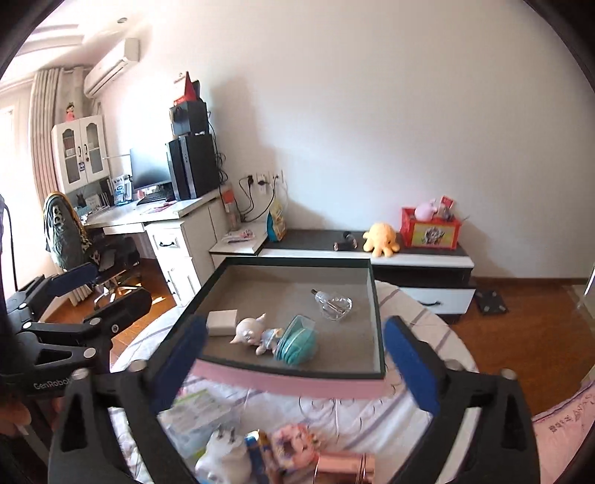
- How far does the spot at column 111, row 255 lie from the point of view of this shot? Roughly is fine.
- About 1372 mm.
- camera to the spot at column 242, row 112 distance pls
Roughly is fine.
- About 1198 mm.
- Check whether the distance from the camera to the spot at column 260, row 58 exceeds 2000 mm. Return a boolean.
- False
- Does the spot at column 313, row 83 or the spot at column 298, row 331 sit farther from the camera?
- The spot at column 313, row 83.
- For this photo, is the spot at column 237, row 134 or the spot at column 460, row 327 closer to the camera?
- The spot at column 460, row 327.
